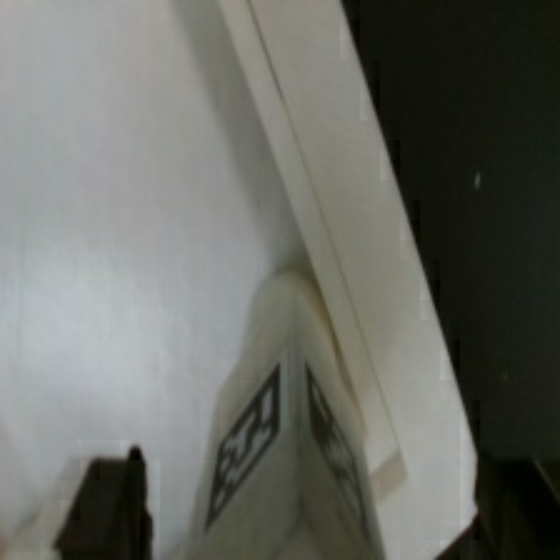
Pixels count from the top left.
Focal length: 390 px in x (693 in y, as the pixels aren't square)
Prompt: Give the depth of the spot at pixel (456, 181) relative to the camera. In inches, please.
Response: 5.6 inches.

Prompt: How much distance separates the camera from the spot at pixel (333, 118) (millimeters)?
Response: 112 millimeters.

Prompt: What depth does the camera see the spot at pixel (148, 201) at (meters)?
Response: 0.143 meters.

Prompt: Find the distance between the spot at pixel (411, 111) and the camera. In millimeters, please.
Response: 138 millimeters.

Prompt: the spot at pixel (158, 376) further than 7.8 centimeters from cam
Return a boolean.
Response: True

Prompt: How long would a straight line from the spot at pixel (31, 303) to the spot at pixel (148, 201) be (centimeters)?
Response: 5.1 centimeters.

